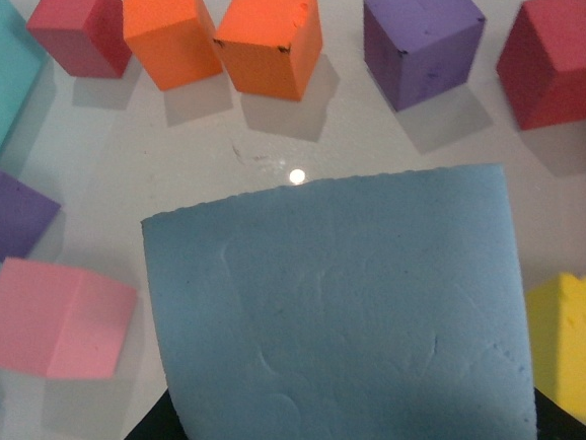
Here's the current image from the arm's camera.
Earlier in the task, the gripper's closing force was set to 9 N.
Input: Depth of point x=459, y=26 from the viewer? (in cm)
Output: 25.9
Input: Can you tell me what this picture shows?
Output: A large grey-blue block fills the view close to the camera, with smaller red, orange, purple, pink, yellow and teal pieces spread around it on a pale, shiny surface.
Input: How far back from the lens is point x=512, y=68? (in cm)
Output: 28.6
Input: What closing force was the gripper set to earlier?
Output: It was set to 9 N.
Input: Which of these two is further from the camera: point x=459, y=8, the blue block at x=343, y=317?
Output: point x=459, y=8
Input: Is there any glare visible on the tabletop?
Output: Yes, a small bright spot of reflected light shows on the shiny pale surface.
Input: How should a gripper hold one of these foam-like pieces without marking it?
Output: Squeeze it gently across two opposite flat sides, since the material looks soft enough to dent.
